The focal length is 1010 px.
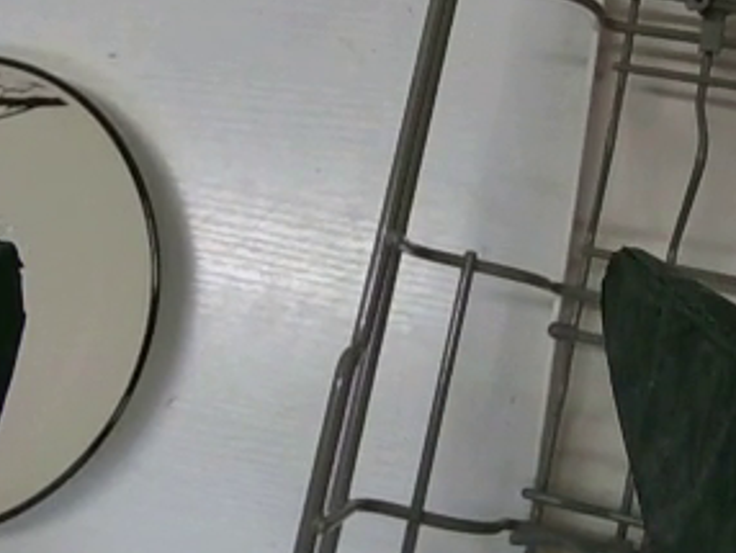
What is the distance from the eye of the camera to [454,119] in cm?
43.4

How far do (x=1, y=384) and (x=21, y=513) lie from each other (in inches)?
13.28

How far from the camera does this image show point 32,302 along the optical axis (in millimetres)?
461

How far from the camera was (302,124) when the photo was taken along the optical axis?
446mm

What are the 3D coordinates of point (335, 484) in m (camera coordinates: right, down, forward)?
(-0.010, 0.061, 0.312)

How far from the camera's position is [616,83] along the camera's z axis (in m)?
0.375

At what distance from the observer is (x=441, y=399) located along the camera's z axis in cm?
39.6

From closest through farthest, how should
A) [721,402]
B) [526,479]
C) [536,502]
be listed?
1. [721,402]
2. [536,502]
3. [526,479]

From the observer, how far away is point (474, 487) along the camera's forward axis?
42.0 cm

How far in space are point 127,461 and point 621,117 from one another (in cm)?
25.3

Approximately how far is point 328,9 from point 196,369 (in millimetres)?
170

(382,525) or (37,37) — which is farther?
(37,37)

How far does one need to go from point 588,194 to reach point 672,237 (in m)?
0.047

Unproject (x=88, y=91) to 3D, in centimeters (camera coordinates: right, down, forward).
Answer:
(-13.1, -8.7, 46.5)

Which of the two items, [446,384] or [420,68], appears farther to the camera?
[446,384]

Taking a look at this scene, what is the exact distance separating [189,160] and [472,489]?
18.7cm

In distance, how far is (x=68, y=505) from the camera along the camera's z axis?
0.452 meters

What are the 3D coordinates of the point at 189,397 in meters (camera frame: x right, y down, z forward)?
(-0.077, 0.051, 0.445)

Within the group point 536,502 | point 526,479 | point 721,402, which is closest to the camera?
point 721,402

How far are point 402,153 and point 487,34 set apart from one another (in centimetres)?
14.5

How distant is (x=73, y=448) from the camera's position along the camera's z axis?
1.458 ft

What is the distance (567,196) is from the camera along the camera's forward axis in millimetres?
422

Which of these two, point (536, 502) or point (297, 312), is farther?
point (297, 312)
